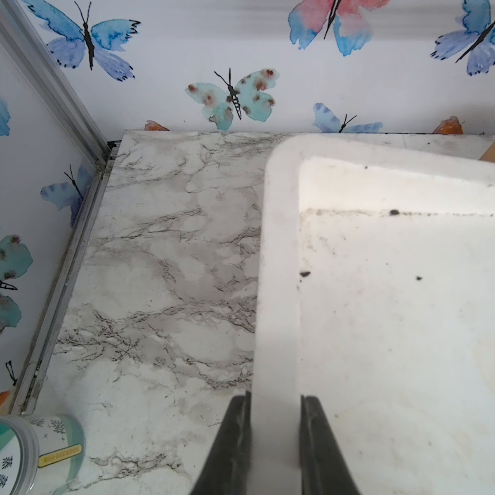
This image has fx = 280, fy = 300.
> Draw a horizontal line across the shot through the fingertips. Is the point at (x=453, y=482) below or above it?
In the shot, the point at (x=453, y=482) is below the fingertips.
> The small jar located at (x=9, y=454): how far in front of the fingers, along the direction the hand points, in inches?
2.9 inches in the pointing direction.
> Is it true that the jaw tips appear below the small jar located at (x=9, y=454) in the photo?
No.
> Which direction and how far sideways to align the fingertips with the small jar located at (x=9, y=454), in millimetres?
Close to 219 millimetres to the left.
